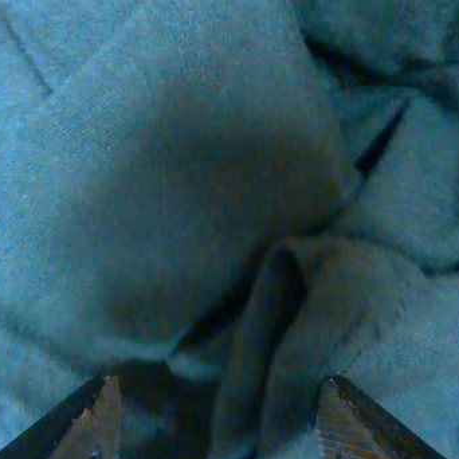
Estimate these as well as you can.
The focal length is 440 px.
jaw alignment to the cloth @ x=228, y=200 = right: 0.1 inches, up: 1.5 inches
